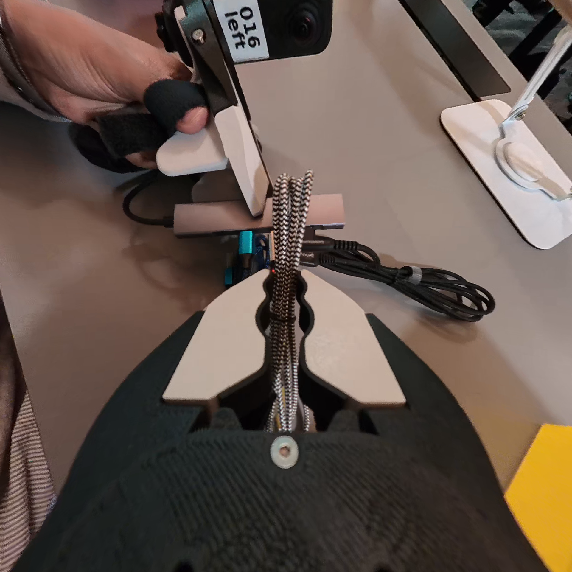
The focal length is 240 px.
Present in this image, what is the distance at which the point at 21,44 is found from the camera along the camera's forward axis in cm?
13.7

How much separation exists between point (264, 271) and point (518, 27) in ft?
11.758

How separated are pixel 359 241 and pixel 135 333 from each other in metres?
0.203

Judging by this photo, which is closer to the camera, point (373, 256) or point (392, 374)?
point (392, 374)

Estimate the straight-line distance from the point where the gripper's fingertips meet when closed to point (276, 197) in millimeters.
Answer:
45

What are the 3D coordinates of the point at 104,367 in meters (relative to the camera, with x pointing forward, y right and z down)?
(0.155, -0.117, 0.052)

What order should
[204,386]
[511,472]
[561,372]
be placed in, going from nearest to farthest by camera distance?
1. [204,386]
2. [511,472]
3. [561,372]

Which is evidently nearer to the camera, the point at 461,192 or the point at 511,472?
the point at 511,472

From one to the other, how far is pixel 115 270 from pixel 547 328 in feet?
1.371

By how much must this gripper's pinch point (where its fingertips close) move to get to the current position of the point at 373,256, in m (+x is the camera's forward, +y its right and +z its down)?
(0.059, 0.075, -0.018)

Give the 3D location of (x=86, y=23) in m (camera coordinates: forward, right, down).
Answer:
(0.134, -0.112, -0.147)

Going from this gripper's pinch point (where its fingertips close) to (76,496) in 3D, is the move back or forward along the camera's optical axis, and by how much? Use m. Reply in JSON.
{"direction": "back", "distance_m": 0.099}

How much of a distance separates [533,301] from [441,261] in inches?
4.76

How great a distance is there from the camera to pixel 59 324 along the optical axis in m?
0.156

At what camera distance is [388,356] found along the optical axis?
7.8 centimetres

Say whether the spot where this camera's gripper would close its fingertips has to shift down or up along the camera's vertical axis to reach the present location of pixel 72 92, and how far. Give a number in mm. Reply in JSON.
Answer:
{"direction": "up", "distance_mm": 116}

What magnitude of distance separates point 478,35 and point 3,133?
27.78 inches

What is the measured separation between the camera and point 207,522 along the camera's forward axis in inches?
1.62

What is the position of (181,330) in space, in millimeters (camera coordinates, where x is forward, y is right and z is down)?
(86, -38, 16)

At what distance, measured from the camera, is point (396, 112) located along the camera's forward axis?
31.0 centimetres

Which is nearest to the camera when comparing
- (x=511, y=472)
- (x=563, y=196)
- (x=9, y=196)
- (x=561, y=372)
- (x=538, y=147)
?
(x=9, y=196)

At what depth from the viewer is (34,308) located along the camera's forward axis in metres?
0.155

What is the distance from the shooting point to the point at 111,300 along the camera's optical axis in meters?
0.167

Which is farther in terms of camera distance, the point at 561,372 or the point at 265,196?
the point at 561,372

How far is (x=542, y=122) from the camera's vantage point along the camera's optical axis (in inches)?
15.49

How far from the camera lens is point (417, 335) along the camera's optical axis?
0.218 meters

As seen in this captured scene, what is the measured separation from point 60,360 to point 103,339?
0.025 metres
